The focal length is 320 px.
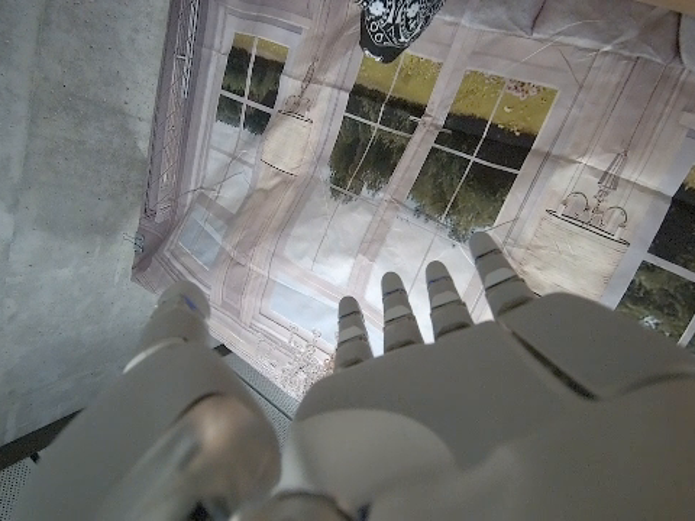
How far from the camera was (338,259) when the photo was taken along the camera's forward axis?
0.60 metres

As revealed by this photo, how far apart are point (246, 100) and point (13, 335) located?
2.969 feet

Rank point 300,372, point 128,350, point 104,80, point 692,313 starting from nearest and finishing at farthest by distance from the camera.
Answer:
point 692,313
point 300,372
point 104,80
point 128,350

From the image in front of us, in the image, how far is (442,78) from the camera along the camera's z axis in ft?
1.85

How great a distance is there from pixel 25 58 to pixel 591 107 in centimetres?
109.1

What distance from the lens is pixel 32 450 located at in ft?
3.53

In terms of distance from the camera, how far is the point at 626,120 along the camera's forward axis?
0.44 m

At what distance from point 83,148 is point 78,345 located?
2.069ft

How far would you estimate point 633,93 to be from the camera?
445mm

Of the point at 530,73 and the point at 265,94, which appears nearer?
the point at 530,73

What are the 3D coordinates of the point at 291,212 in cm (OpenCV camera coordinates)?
(-11.5, -9.2, 67.6)

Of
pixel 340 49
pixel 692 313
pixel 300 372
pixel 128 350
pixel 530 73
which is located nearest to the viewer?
pixel 692 313

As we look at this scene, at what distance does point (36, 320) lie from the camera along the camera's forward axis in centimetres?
97.2

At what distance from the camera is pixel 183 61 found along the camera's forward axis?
829mm

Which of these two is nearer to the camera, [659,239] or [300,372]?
[659,239]

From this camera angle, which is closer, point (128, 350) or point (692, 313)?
point (692, 313)

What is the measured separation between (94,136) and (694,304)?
4.212 feet

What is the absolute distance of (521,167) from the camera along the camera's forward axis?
1.606 ft

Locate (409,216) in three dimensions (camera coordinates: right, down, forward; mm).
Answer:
(107, -69, 551)

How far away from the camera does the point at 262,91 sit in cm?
74.9

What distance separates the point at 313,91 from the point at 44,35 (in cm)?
60.3

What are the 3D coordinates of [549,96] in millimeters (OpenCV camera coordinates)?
(308, -229, 486)

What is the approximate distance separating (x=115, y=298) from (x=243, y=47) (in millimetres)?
914
